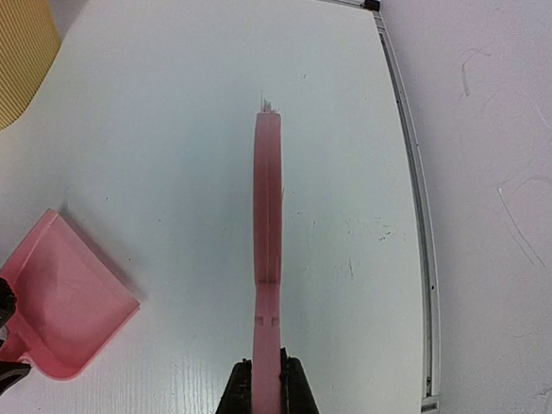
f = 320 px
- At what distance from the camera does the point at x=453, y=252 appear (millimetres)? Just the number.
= 346
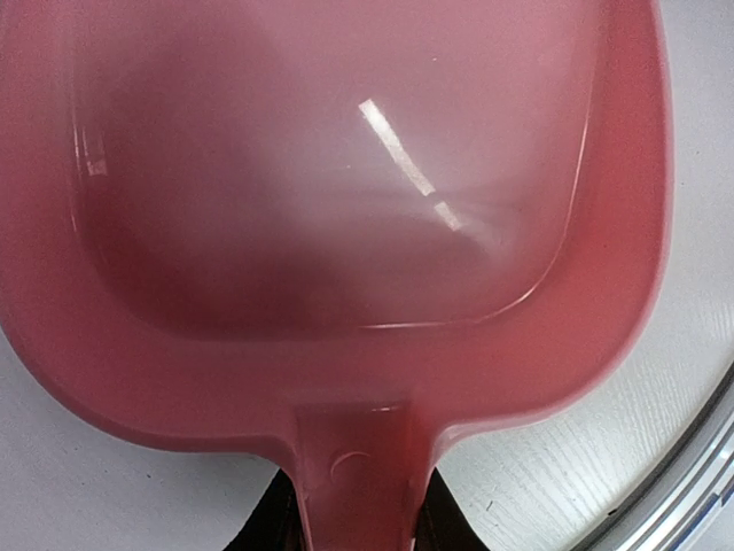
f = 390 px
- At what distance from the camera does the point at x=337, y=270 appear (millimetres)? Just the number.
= 89
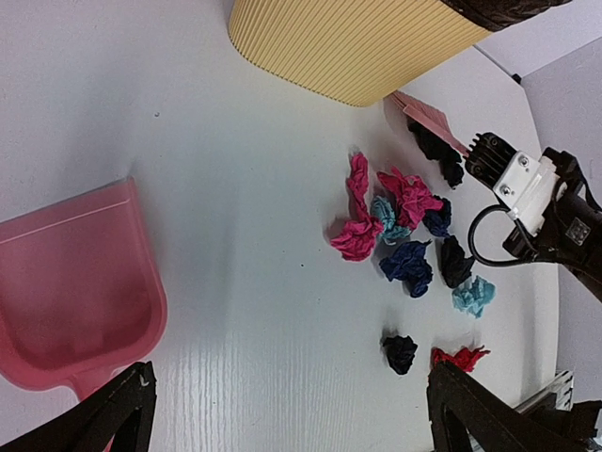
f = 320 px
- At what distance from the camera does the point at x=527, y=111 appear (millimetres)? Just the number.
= 598
